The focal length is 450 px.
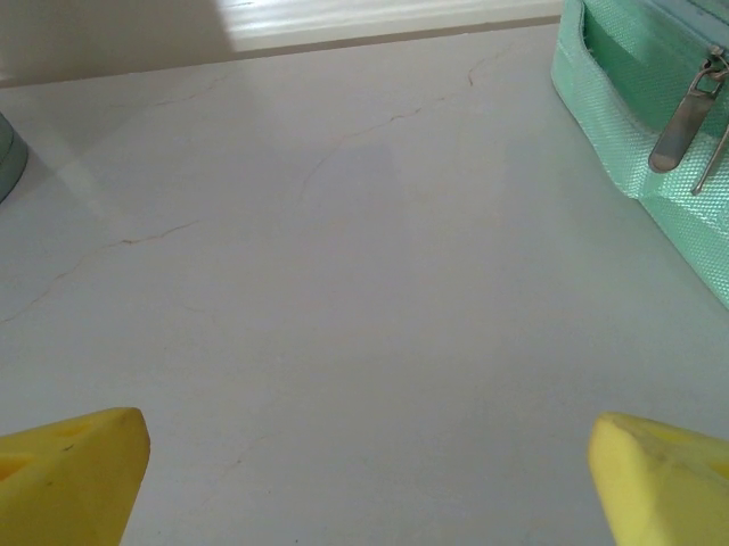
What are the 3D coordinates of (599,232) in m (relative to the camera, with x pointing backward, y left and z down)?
(-0.211, -0.113, -0.019)

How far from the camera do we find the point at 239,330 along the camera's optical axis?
0.21m

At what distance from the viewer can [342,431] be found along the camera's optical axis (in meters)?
0.17

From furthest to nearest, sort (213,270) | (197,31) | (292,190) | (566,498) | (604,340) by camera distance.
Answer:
1. (197,31)
2. (292,190)
3. (213,270)
4. (604,340)
5. (566,498)

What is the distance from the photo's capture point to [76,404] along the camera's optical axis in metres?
0.20

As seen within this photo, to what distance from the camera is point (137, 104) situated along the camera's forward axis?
1.290ft

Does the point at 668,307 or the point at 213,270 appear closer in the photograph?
the point at 668,307

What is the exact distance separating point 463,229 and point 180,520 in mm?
176

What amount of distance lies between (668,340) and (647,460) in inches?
4.68

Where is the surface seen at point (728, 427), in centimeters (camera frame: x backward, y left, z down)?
(-15.0, -12.4, 5.2)

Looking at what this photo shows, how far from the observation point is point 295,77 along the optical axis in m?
0.37

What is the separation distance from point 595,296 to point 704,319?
40 millimetres

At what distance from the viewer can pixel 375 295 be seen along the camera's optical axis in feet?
0.69

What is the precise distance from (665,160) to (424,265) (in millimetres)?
105

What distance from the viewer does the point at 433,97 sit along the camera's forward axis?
0.31 m

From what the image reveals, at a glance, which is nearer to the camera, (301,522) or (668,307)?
(301,522)

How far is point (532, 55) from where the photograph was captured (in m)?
0.33
